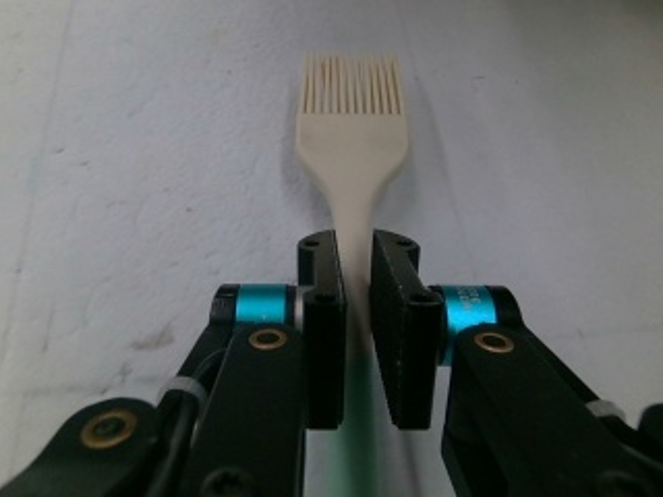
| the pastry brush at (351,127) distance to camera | 5.1 inches. |
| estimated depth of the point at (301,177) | 5.5 inches. |
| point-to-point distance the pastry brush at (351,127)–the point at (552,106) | 3.1 inches. |
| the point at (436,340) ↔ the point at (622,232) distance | 3.8 inches. |
